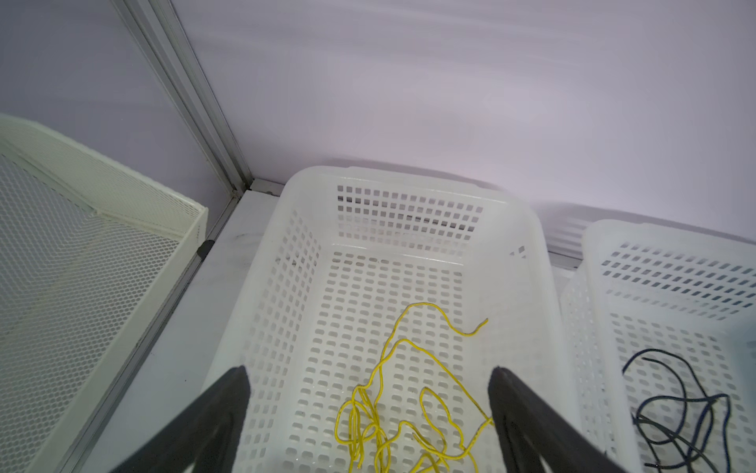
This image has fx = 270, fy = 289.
1. Estimate how far the white perforated plastic basket @ (376, 242) sits to the left or right of the gripper tips. Report lengths in cm. A rough figure will do.
Right: 1 cm
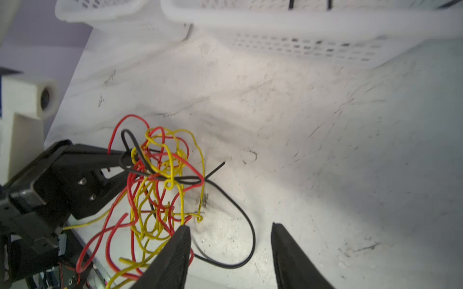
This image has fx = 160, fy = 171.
2. Estimate how far the white perforated plastic basket @ (359, 34) sits to the left or right of the gripper tips. Report lengths in cm. A rough figure will do.
Right: 8 cm
